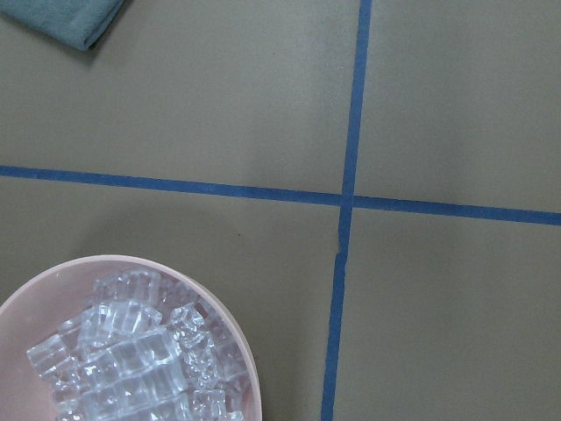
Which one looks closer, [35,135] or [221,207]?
[221,207]

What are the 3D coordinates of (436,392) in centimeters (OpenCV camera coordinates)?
(12.5, 14.7, 32.4)

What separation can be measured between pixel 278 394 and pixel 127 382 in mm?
121

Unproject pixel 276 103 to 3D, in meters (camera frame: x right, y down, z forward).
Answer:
(-0.004, -0.094, 0.360)

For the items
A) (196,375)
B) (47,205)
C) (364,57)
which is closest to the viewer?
(196,375)

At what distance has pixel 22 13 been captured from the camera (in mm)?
380

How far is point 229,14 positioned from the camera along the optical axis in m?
0.372

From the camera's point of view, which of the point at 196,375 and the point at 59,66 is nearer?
the point at 196,375

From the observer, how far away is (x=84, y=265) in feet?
0.885

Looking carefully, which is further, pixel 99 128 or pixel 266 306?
pixel 99 128

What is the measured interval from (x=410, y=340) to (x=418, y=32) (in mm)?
262

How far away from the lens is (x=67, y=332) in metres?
0.316

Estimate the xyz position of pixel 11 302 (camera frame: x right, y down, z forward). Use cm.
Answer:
(-17.9, 6.2, 26.8)

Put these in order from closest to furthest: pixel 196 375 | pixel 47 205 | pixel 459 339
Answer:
pixel 196 375 → pixel 459 339 → pixel 47 205

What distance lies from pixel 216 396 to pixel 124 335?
0.259ft

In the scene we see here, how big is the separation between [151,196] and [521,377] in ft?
1.124

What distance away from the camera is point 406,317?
33.2cm

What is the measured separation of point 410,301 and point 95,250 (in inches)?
11.00

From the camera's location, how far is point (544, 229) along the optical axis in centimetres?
32.6

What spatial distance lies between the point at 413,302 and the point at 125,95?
12.41 inches

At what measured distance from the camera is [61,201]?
0.376 metres

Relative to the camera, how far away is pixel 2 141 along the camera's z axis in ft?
1.274

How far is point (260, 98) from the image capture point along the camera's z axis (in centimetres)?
36.2
